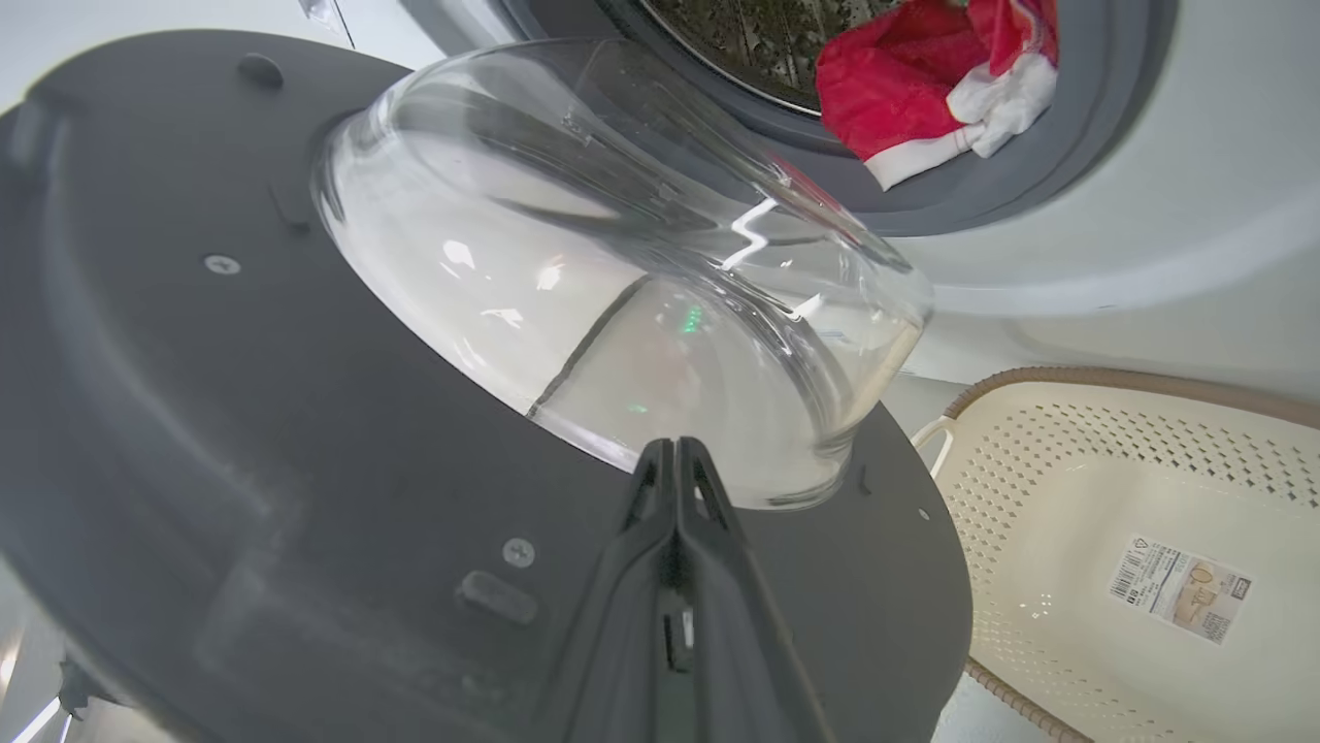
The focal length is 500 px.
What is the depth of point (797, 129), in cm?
40.6
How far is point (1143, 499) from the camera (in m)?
0.413
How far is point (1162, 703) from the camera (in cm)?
34.6
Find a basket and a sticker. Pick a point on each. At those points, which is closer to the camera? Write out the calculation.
Basket: at (1129, 481), depth ≈ 42.5 cm
Sticker: at (1170, 581), depth ≈ 37.5 cm
Depths: 37.5 < 42.5
Closer to the camera: sticker
